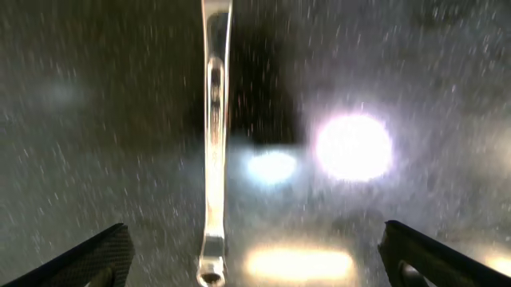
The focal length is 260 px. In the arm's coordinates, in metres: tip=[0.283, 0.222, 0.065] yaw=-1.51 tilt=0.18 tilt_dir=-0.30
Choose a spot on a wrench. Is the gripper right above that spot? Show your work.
Wrench: at (213, 136)
Going straight down, the gripper lands at: (250, 176)
Error right in the picture ≈ -0.021 m
Error up in the picture ≈ 0.024 m
Picture right, in the arm's axes = (cos(yaw), sin(yaw)) = (cos(-1.51), sin(-1.51)) = (0.061, -0.998)
Picture up, in the arm's axes = (-sin(yaw), cos(yaw)) = (0.998, 0.061)
Move = error right · picture right + error up · picture up = -0.021 · (0.061, -0.998) + 0.024 · (0.998, 0.061) = (0.023, 0.022) m
Goal = tip + move = (0.283, 0.222) + (0.023, 0.022) = (0.306, 0.244) m
Length of the move = √(0.023² + 0.022²) = 0.032 m
Lined up (within 0.02 m)? 0.032 ≥ 0.02, so no
